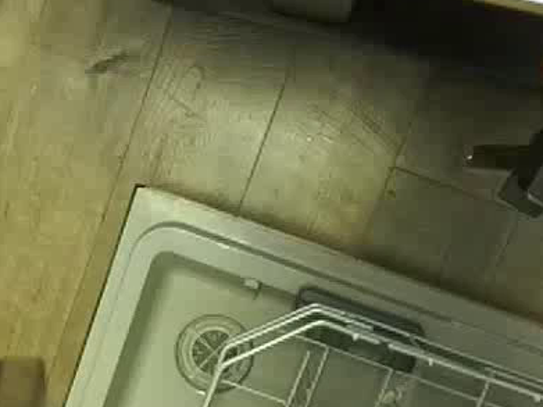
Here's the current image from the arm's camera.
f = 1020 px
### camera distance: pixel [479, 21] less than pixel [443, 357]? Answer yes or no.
No

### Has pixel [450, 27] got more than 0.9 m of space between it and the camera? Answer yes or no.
Yes

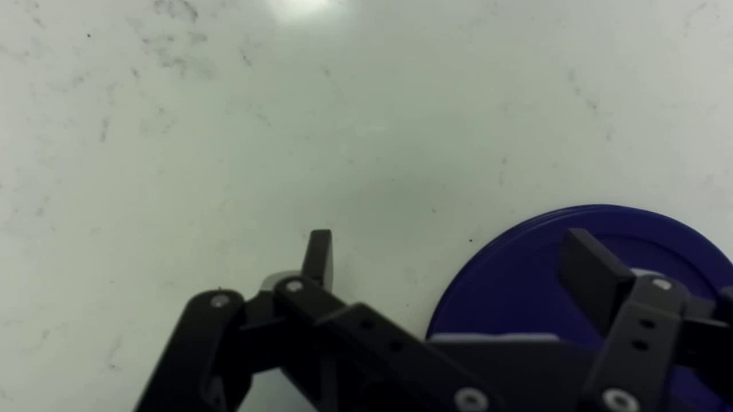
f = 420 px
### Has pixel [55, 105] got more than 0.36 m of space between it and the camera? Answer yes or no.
No

